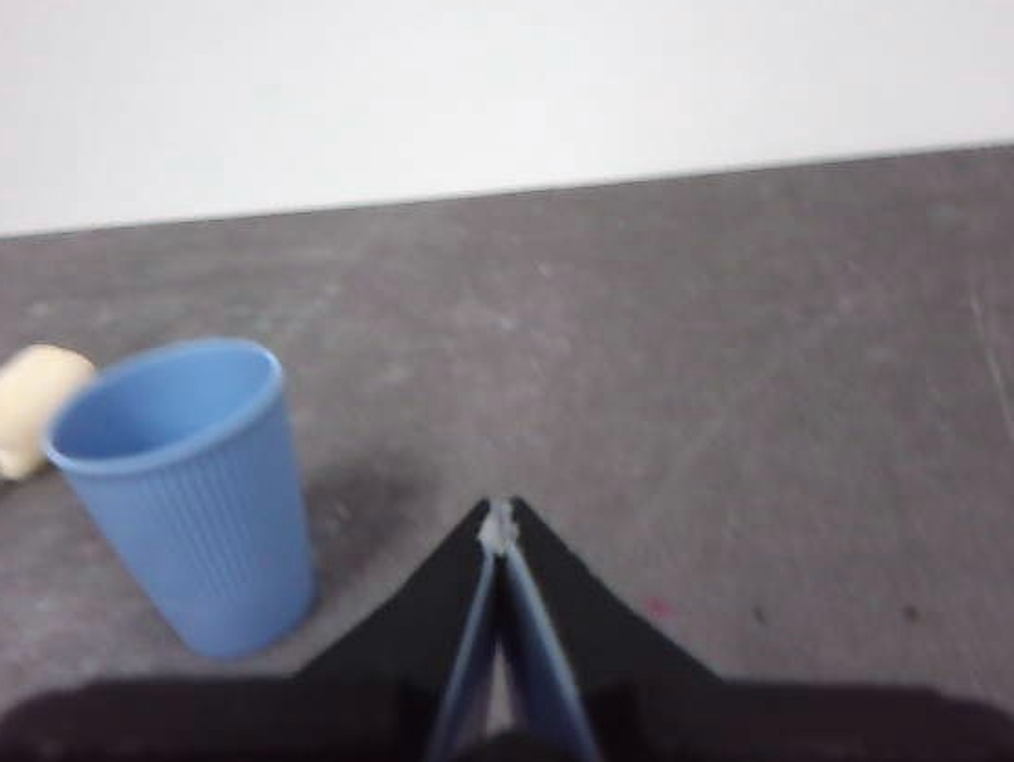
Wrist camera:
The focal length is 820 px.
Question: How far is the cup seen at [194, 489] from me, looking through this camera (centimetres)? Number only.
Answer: 27.6

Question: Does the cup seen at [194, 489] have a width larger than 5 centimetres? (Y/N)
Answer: Y.

